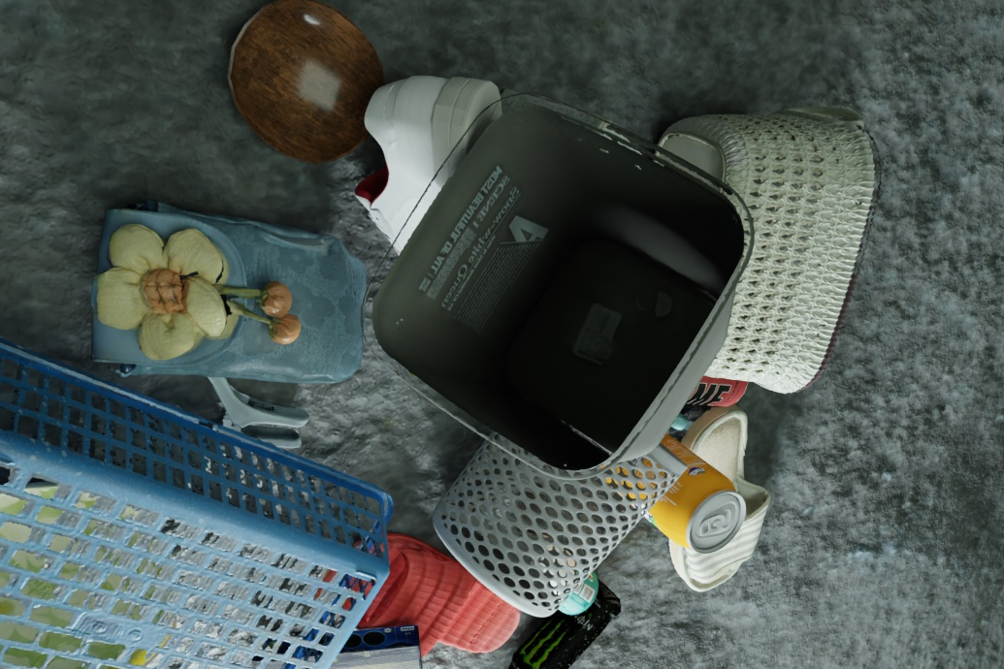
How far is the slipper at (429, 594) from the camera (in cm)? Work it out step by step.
Edges: (386, 578), (513, 634)
True span across the view ≈ 13.4 cm
Apparent span = sqrt((513 - 386)^2 + (634 - 578)^2) = 139 px
Focal length ≈ 890 px
Depth = focal length * true span / apparent span = 890 * 13.4 / 139 = 85.8 cm
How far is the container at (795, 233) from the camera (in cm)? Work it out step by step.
Edges: (784, 110), (784, 394)
True span across the view ≈ 24.7 cm
Apparent span = 394 - 110 = 284 px
Depth = focal length * true span / apparent span = 890 * 24.7 / 284 = 77.4 cm
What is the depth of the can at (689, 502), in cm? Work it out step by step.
Edges: (660, 446), (745, 509)
True span across the view ≈ 10.4 cm
Apparent span = sqrt((745 - 660)^2 + (509 - 446)^2) = 106 px
Depth = focal length * true span / apparent span = 890 * 10.4 / 106 = 87.3 cm
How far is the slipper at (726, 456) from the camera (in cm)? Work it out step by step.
Edges: (735, 406), (709, 589)
True span across the view ≈ 20.5 cm
Apparent span = sqrt((735 - 709)^2 + (589 - 406)^2) = 185 px
Depth = focal length * true span / apparent span = 890 * 20.5 / 185 = 98.6 cm
